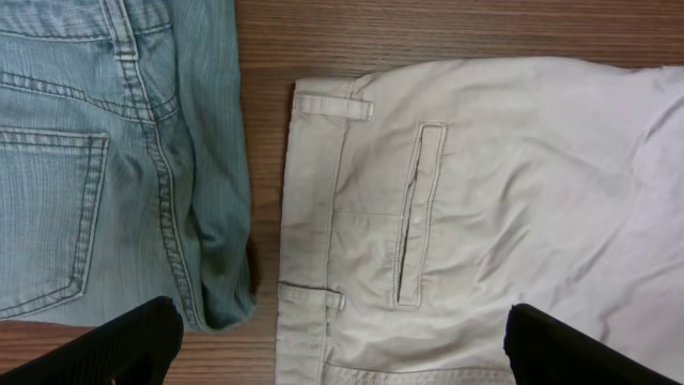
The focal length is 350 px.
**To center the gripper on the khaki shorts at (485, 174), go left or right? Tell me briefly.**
Right, judging by the image.

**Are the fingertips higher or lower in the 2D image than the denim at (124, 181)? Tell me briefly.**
The fingertips are lower in the 2D image.

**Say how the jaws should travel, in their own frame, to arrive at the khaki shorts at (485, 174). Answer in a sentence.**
It's 0.112 metres to the right, 0.035 metres down and 0.182 metres forward.

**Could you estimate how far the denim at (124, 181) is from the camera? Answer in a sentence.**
It's roughly 0.223 metres from the lens.

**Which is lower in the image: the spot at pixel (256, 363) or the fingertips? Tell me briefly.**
The spot at pixel (256, 363) is lower in the image.

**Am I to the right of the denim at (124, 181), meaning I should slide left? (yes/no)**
yes

